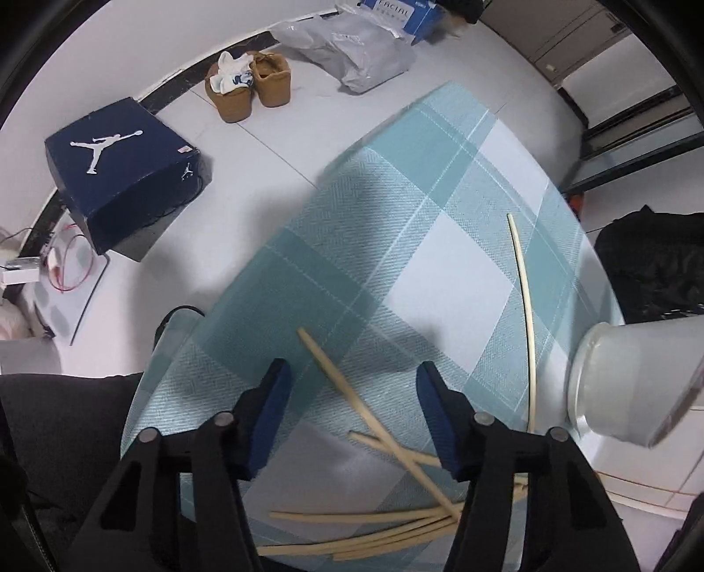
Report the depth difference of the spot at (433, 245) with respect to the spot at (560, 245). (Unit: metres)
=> Estimated -0.038 meters.
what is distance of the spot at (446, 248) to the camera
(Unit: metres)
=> 0.150 meters.
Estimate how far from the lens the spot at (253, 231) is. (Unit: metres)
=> Depth: 0.529 meters.
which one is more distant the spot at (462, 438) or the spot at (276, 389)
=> Farther: the spot at (276, 389)
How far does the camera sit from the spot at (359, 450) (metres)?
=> 0.128 meters or so.
